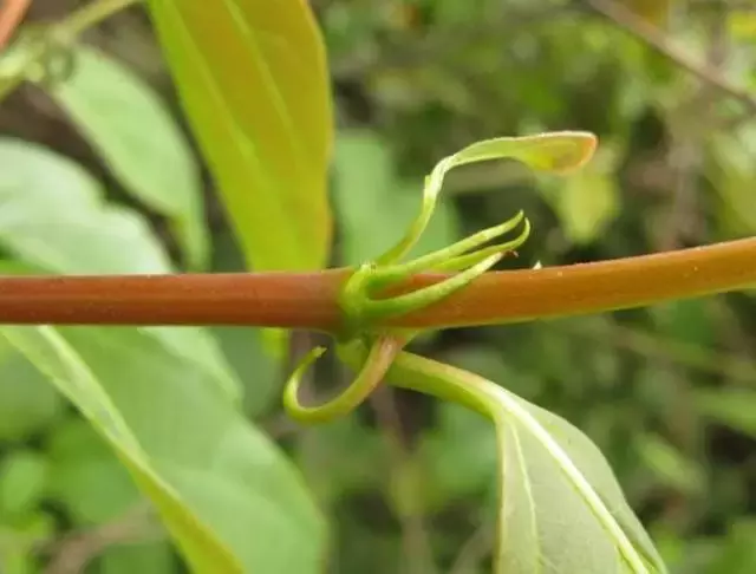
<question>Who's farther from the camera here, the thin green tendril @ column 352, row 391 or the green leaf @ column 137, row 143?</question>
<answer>The green leaf.</answer>
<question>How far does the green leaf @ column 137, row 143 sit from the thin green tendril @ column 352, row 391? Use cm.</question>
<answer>~15.9 cm.</answer>
